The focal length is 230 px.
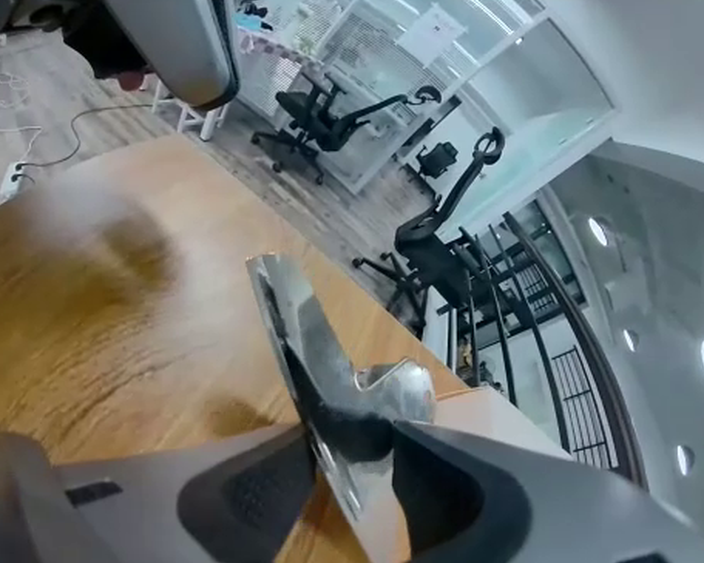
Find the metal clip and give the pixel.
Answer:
(326, 369)

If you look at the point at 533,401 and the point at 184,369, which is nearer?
the point at 184,369

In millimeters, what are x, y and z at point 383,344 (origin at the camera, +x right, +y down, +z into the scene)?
(26, 53, 188)

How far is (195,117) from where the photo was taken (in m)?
1.324

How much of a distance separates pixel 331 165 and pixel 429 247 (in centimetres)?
153.3

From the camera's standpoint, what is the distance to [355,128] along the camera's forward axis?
1578 millimetres

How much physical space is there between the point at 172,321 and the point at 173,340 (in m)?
0.011

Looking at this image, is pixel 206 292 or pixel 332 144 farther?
pixel 332 144

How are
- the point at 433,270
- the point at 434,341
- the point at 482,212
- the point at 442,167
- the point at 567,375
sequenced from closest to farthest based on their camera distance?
1. the point at 433,270
2. the point at 434,341
3. the point at 482,212
4. the point at 442,167
5. the point at 567,375

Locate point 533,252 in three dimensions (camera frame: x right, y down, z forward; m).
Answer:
(1.185, -0.217, 1.307)

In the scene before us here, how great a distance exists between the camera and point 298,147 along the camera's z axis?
1.843m

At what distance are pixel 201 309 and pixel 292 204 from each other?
163.3 cm

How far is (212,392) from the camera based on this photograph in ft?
0.329

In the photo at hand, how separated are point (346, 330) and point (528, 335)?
7.924m

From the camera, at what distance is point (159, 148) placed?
16.0 cm

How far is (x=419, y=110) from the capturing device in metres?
1.688

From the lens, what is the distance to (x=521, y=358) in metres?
5.698

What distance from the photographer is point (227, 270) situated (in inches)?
5.68
